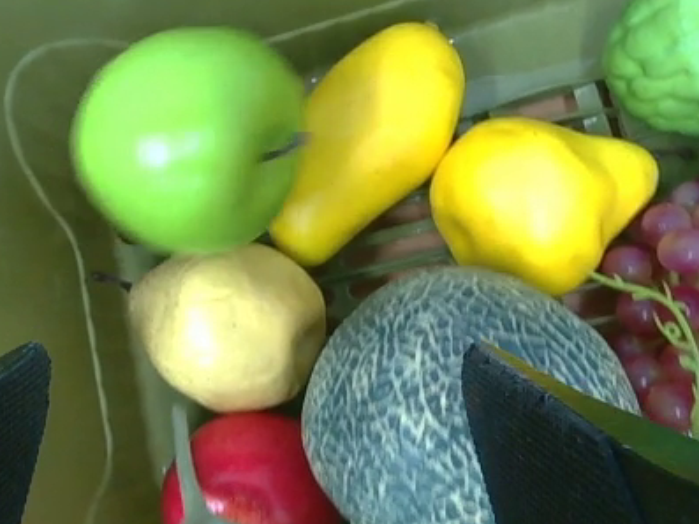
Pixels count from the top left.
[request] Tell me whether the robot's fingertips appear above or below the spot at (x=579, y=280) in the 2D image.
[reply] Below
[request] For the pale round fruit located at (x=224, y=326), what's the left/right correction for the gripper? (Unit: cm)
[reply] left: 1.4
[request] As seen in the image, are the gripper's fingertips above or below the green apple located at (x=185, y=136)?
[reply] Below
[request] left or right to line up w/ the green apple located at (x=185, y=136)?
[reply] left
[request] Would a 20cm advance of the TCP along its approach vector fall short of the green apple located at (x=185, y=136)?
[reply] No
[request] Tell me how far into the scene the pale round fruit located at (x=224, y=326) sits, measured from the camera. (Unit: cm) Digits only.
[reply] 27.7
